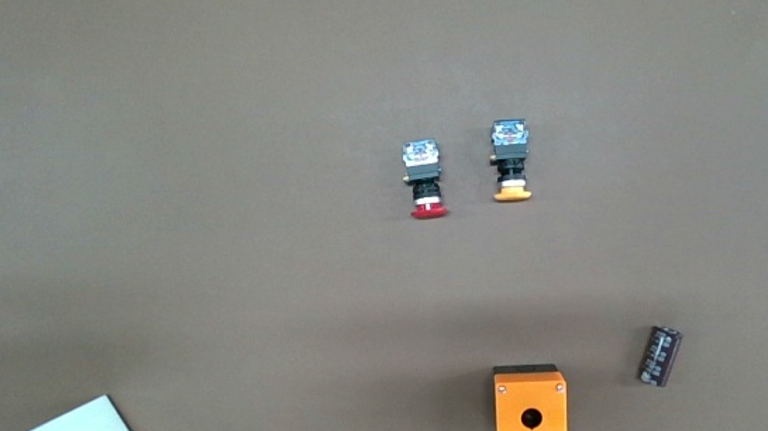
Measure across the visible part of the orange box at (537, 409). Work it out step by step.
Actual size ≈ 7.1 cm
Endpoints: (496, 411), (565, 408)
Size in the image = sqrt((565 - 496)^2 + (411 - 408)^2) = 69 px
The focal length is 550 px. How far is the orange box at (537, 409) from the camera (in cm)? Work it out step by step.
Distance from the camera = focal length * actual size / size in the image = 550 * 7.1 / 69 = 56.6 cm
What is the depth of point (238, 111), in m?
0.589
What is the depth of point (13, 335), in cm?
63.2
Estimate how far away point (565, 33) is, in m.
0.566
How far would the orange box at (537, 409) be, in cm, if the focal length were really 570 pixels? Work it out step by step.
Distance from the camera = focal length * actual size / size in the image = 570 * 7.1 / 69 = 58.7 cm
